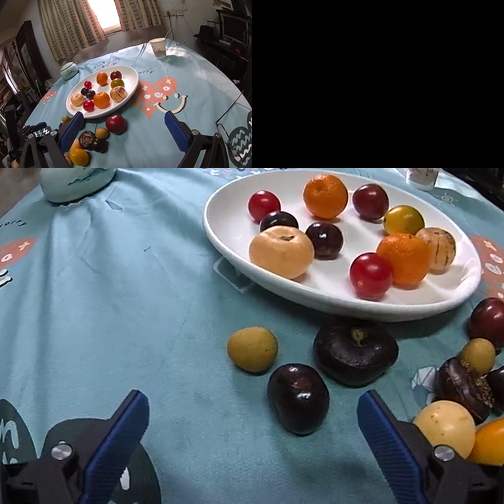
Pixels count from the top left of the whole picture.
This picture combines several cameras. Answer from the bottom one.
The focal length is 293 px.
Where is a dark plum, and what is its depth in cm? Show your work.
Location: (297, 398)
Opposite edges: (272, 412), (325, 384)
Apparent size = sqrt((325 - 272)**2 + (412 - 384)**2) = 60 px
True size ~ 2.8 cm
Depth = focal length * true size / apparent size = 293 * 2.8 / 60 = 13.7 cm
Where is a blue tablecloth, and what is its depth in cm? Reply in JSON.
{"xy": [72, 315], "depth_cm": 19.3}
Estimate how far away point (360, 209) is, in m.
0.283
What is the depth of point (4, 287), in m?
0.221
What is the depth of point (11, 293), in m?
0.213
